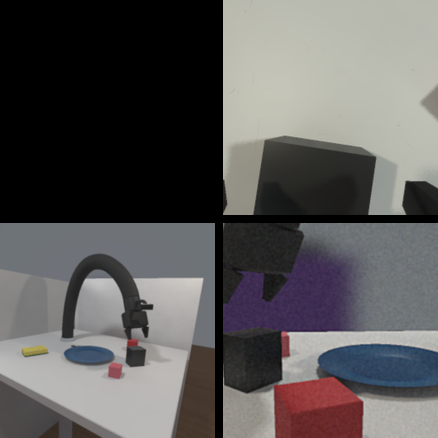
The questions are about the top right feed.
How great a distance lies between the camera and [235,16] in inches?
9.56

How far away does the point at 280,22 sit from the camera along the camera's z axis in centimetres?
24.3

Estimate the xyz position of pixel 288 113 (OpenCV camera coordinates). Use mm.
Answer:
(-36, 5, 237)

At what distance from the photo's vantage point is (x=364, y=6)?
0.24 meters

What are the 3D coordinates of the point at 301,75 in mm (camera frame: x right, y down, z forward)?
(-25, -28, 240)

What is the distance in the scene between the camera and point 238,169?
23.4 centimetres

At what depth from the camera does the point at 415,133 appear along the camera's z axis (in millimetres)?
237

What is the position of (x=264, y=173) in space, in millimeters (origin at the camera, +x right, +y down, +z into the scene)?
(-39, 39, 160)

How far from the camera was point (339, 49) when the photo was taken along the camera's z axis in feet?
0.79

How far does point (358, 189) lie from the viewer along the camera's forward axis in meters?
0.16

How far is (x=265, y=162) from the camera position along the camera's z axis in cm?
16.0

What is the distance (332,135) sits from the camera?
236 millimetres
